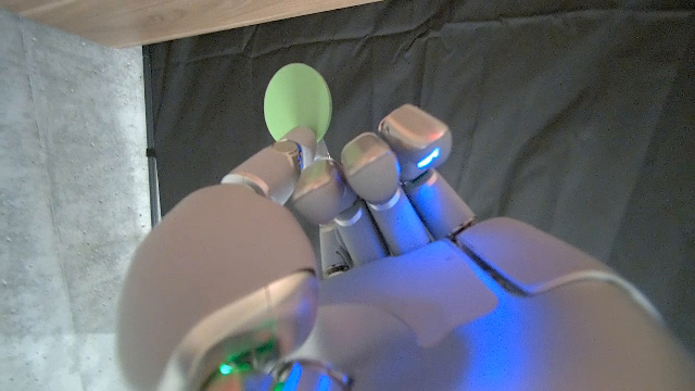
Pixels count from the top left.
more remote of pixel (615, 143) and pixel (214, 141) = pixel (214, 141)
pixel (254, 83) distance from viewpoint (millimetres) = 586
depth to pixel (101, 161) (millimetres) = 677
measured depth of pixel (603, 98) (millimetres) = 427
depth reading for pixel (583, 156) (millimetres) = 452
